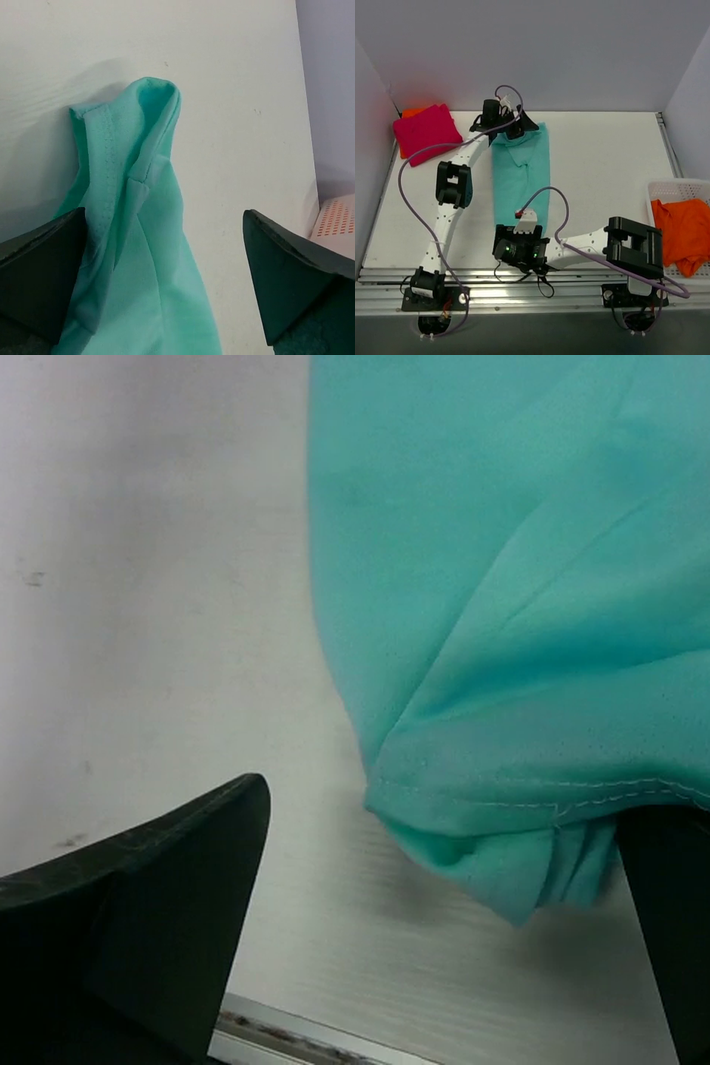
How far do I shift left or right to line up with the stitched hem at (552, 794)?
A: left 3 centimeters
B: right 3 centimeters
B
